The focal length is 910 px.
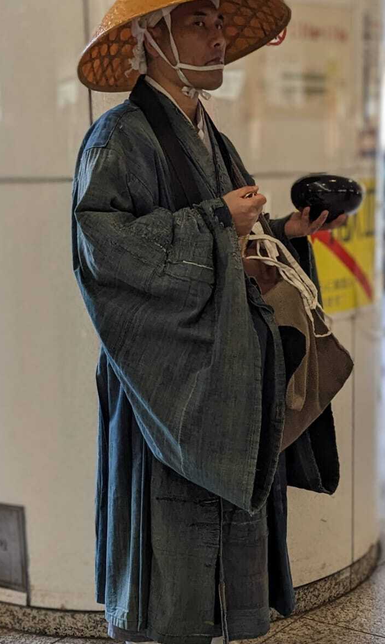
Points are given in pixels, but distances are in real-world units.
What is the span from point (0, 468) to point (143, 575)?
3.01 ft

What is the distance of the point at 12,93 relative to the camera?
271 centimetres

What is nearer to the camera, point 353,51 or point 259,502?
point 259,502

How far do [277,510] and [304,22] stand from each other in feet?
4.99

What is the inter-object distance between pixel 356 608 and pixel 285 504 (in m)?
0.81

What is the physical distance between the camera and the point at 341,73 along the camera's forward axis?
118 inches

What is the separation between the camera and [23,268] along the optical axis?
9.11ft

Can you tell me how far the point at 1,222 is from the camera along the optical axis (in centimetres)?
279

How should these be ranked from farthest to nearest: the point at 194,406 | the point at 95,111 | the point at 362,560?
the point at 362,560, the point at 95,111, the point at 194,406

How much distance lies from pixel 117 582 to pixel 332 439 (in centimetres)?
66

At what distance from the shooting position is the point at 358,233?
10.3 feet

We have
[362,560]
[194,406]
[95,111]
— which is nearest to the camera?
[194,406]

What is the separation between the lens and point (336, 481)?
7.78 feet

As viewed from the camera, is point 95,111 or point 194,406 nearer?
point 194,406

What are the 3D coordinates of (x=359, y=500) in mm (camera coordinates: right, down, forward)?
(590, 632, 3197)

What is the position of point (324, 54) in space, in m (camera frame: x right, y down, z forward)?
(0.42, -0.85, 2.94)

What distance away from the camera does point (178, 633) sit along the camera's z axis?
212cm

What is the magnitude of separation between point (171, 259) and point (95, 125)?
16.9 inches

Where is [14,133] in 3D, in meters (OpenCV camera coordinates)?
(-0.52, -0.56, 2.73)

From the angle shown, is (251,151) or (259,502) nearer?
(259,502)

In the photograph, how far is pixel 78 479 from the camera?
2.82 meters

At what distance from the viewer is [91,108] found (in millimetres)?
2669

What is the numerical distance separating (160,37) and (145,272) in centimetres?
59
